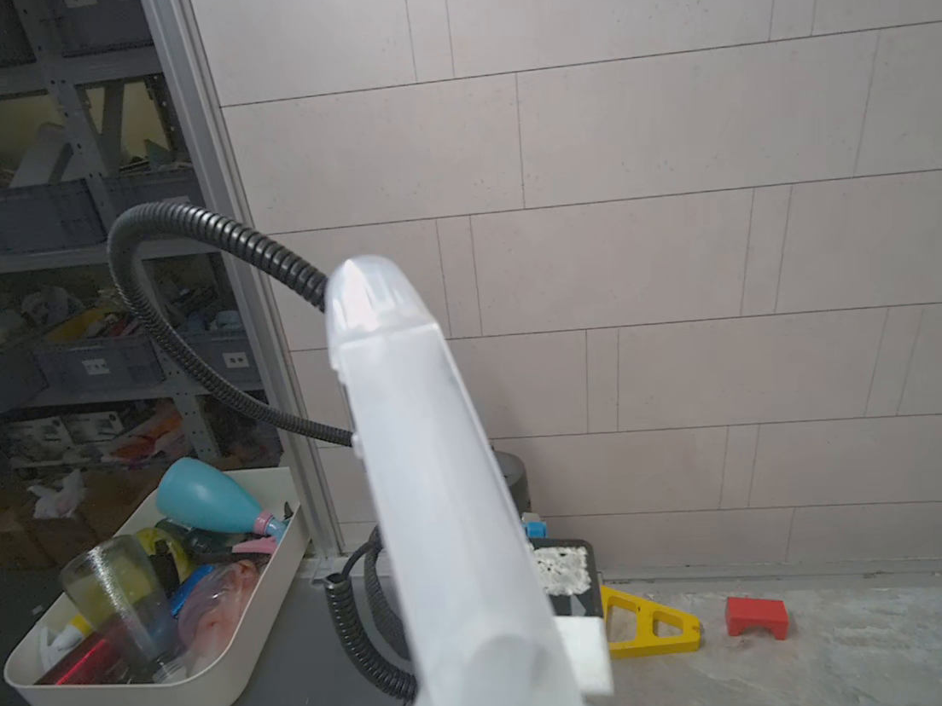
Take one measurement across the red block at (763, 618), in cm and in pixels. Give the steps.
Physical size ~ 6.7 cm
Opposite edges: (725, 616), (788, 620)
Apparent size = sqrt((788 - 725)**2 + (620 - 616)**2) = 63 px
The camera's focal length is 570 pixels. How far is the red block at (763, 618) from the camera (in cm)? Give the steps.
Distance from the camera = focal length * physical size / apparent size = 570 * 6.7 / 63 = 60.6 cm
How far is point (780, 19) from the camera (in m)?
0.513
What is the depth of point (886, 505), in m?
0.739
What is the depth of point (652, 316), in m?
0.654
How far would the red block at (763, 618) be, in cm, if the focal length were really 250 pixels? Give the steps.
Distance from the camera = focal length * physical size / apparent size = 250 * 6.7 / 63 = 26.6 cm
